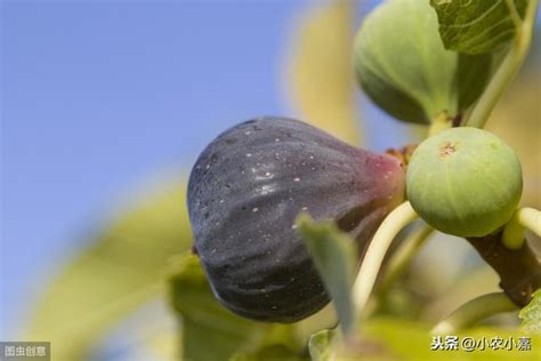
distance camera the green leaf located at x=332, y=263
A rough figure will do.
0.31 m
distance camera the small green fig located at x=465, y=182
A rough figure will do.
0.37 m
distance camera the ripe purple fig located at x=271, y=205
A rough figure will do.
0.40 m
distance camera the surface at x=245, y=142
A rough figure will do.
0.41 m
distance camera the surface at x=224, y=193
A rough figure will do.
0.41 m
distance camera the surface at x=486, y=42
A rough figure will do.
0.43 m
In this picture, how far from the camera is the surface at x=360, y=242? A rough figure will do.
0.41 m
